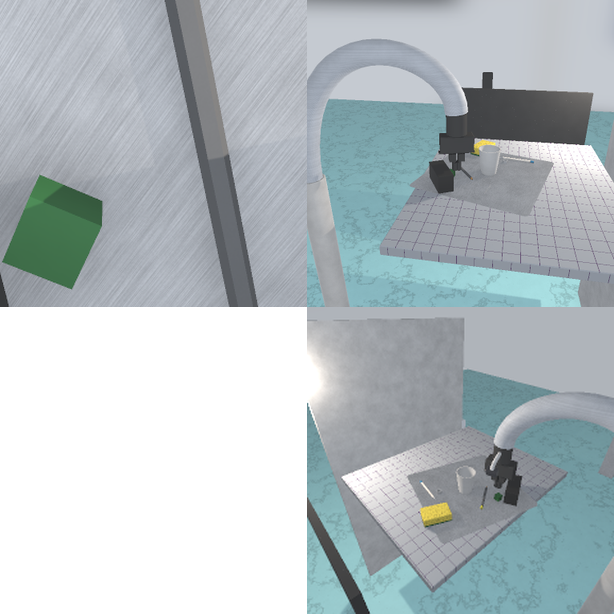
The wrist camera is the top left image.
Operator: Compute the depth of the block near (55,233) in camera coordinates.
[a] 32 mm
[b] 146 mm
[c] 313 mm
[d] 68 mm
Robot: [b] 146 mm
Operator: how far is point (197,52) from the pencil near (207,128) in real life
I need it in mm.
Robot: 23 mm
Operator: If I'm looking through this camera, how far away is point (63,53)?
[a] 285 mm
[b] 157 mm
[c] 47 mm
[d] 86 mm
Robot: [b] 157 mm
Operator: How far away does point (289,247) sit from the point where this was shot?
[a] 281 mm
[b] 179 mm
Robot: [b] 179 mm
Operator: If I'm looking through this camera, how far away is the pencil near (207,128)?
[a] 240 mm
[b] 157 mm
Robot: [b] 157 mm
Operator: How far apart, point to point, are point (243,219) and the block near (55,233)?
[a] 67 mm
[b] 534 mm
[c] 134 mm
[d] 267 mm
Robot: [a] 67 mm
Operator: what depth is point (3,267) at
[a] 80 mm
[b] 172 mm
[c] 801 mm
[d] 371 mm
Robot: [b] 172 mm
Operator: Guess how far point (243,219) is from the lens.
[a] 568 mm
[b] 175 mm
[c] 316 mm
Robot: [b] 175 mm
